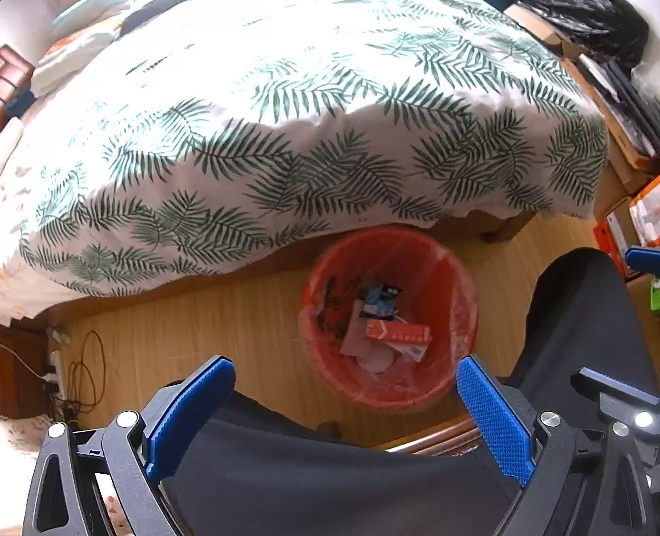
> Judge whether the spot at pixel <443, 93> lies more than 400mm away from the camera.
no
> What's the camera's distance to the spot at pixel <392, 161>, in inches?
13.0in
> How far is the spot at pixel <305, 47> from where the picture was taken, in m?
0.320m
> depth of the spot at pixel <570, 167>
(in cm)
32.0cm
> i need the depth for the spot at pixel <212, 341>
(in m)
0.764m
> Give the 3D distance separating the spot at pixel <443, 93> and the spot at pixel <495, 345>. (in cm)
68.6cm
